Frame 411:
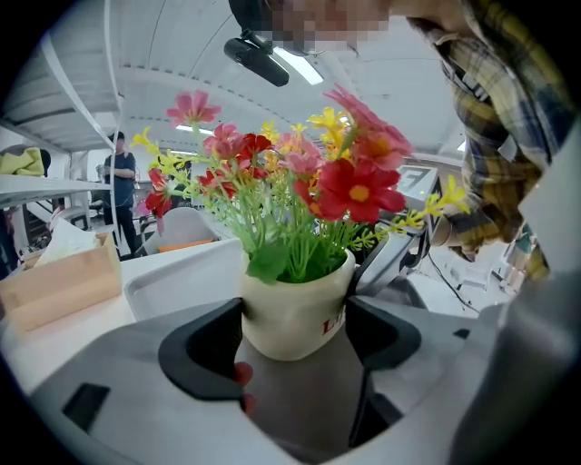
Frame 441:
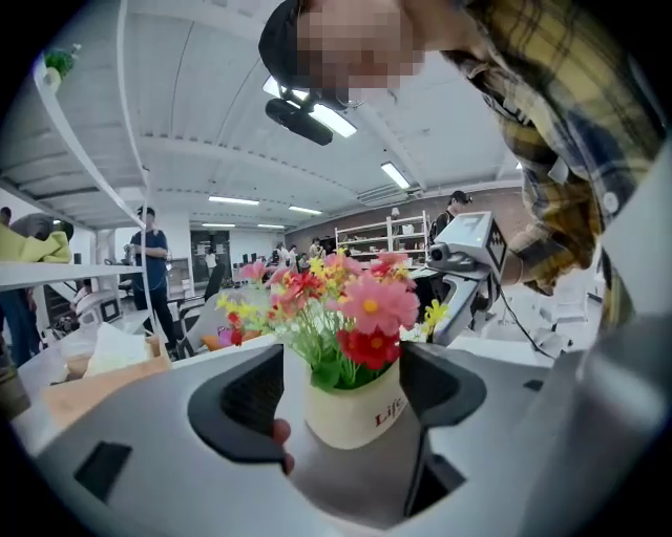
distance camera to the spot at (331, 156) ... 279 cm
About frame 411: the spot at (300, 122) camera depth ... 308 cm
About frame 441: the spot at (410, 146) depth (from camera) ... 241 cm
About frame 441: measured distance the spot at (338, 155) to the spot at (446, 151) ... 219 cm
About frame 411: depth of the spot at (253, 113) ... 260 cm
